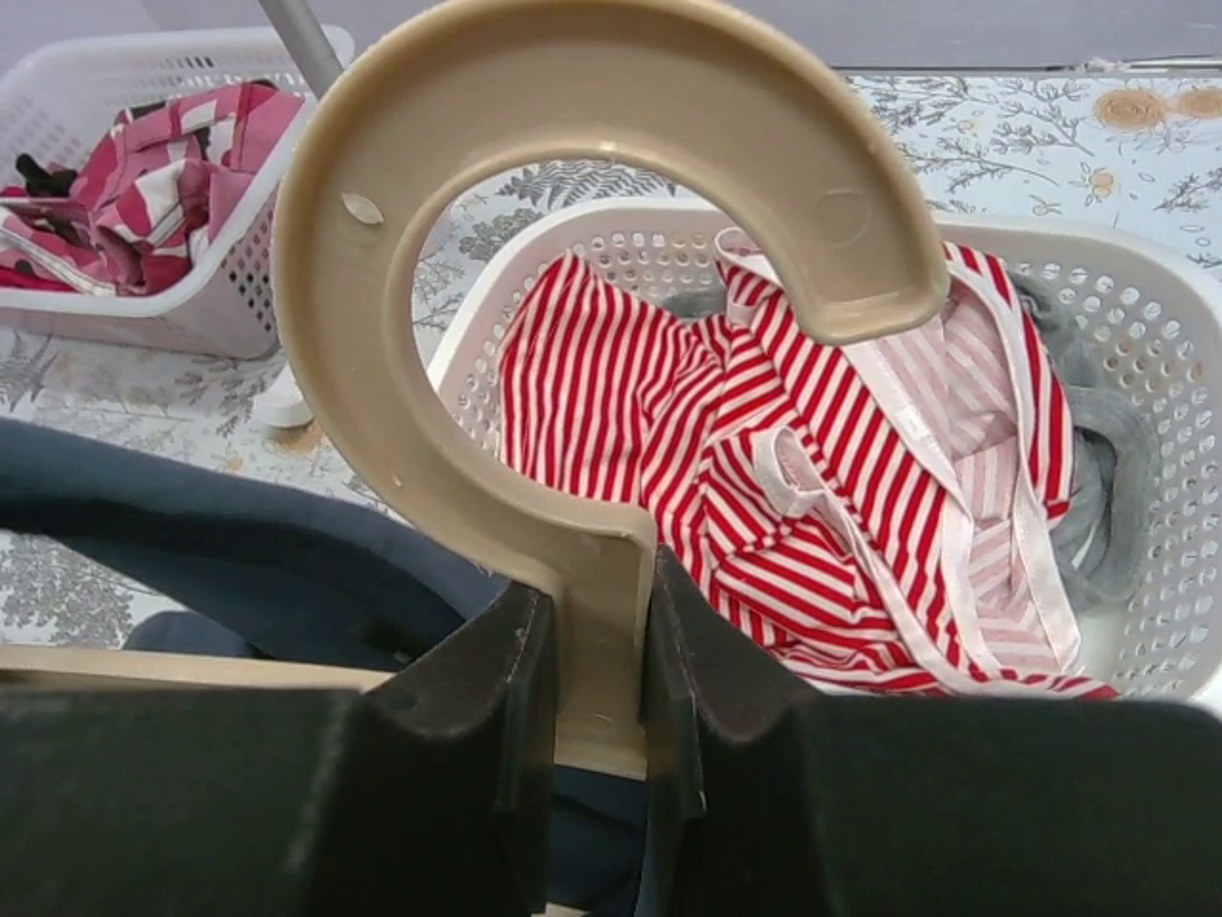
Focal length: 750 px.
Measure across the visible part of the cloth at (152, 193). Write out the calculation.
Physical size ≈ 21.3 cm
Edges: (46, 277), (283, 92)
Apparent size = √((283 - 46)² + (277 - 92)²) = 301 px
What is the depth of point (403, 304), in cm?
9.1
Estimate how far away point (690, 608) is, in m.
0.106
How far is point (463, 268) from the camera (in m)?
0.540
